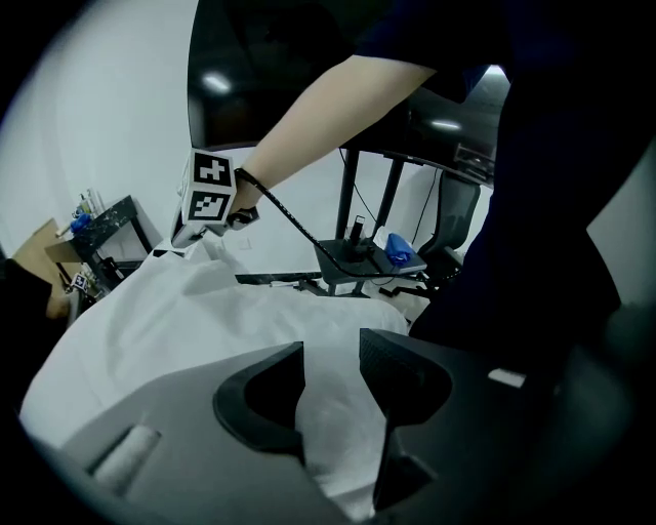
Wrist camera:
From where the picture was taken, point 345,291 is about 1.10 m away.
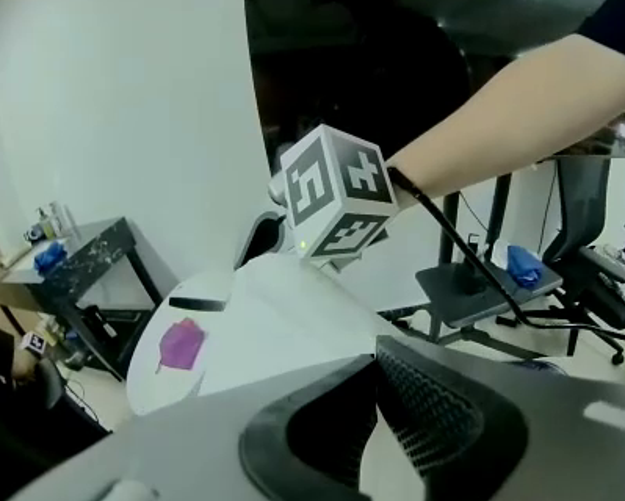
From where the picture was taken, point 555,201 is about 0.81 m away.
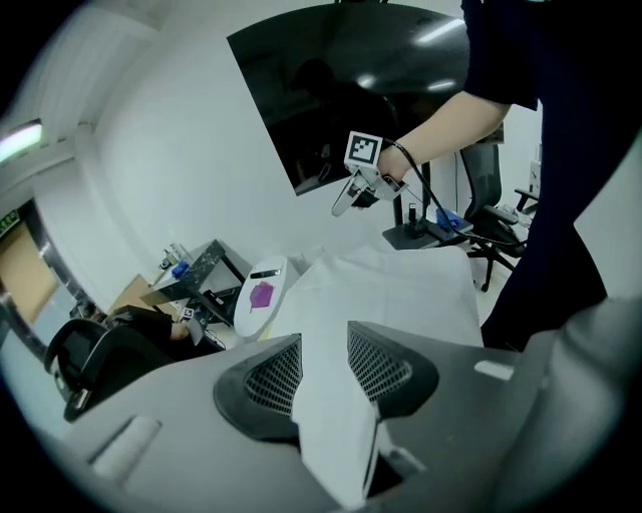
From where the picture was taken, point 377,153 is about 0.25 m away.
